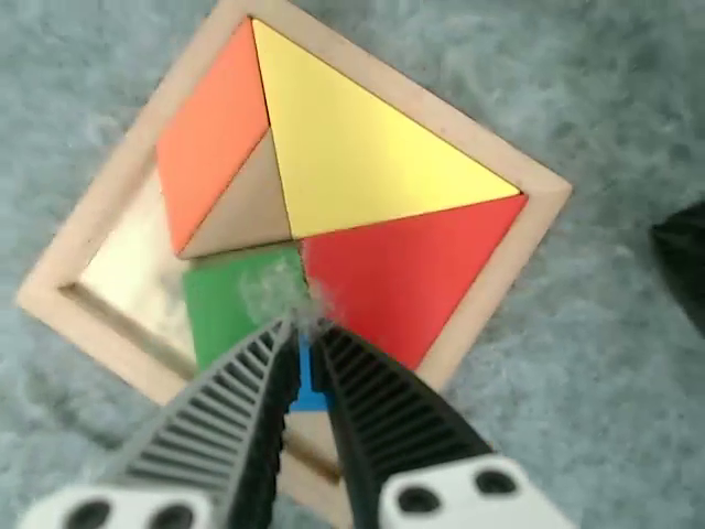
Depth to the point at (350, 452), please. Use cm. 9.0
Roughly how far is the point at (350, 452) from the point at (255, 30) in the actual scene? Use cm. 13.1
Estimate the real-world distance between the point at (494, 163) and the point at (354, 277). Use cm. 5.5
Taking depth into account, what's the distance between the point at (455, 49) and the point at (572, 98)? Use cm. 4.1
Need depth of the point at (255, 30) from the camera. Use cm. 15.8
Tell me the distance from the viewpoint to the point at (378, 240). Use cm. 15.0
How far into the scene is the point at (455, 49), counting from the camera? Use cm. 16.4
distance camera the point at (494, 163)
Use cm. 15.3
